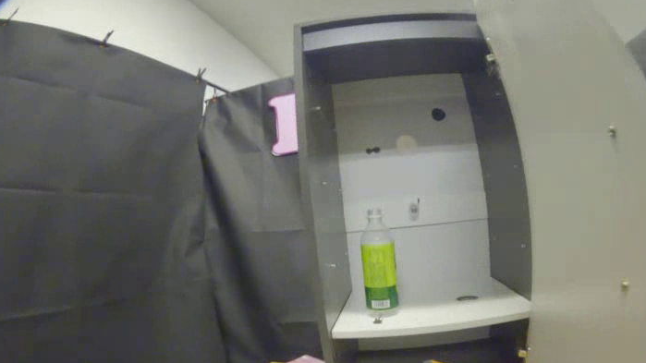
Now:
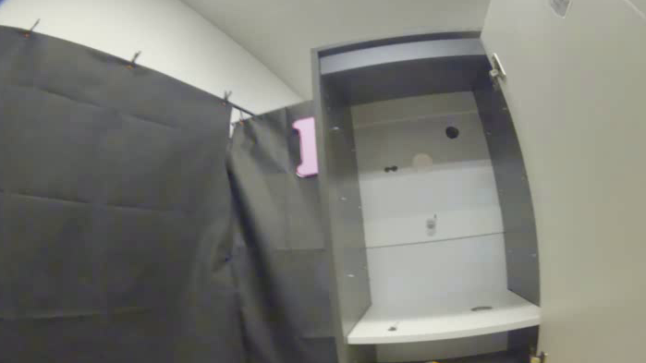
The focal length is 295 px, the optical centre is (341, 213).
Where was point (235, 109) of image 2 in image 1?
[208, 86]
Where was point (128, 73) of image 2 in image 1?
[99, 53]
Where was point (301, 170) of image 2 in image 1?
[277, 149]
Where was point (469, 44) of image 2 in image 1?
[464, 27]
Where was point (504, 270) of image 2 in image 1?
[487, 257]
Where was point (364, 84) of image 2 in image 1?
[347, 62]
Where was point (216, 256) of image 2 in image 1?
[189, 239]
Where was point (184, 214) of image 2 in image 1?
[155, 198]
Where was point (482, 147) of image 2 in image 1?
[469, 131]
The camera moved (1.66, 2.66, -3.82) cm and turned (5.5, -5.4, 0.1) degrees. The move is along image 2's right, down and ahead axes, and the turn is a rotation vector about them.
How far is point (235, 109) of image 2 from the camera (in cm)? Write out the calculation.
Match in image 1: (208, 86)
Lens distortion: too large to triangulate
Depth by eye: about 151.2 cm
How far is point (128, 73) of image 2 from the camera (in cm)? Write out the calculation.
Match in image 1: (99, 53)
Lens distortion: too large to triangulate
Depth by eye: about 86.2 cm
